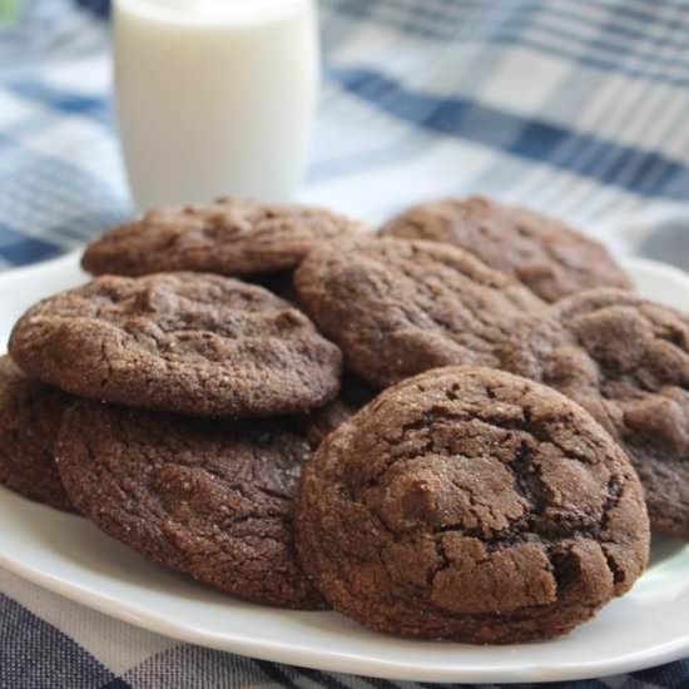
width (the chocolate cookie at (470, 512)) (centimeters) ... 7.3
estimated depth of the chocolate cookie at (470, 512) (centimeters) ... 36.8
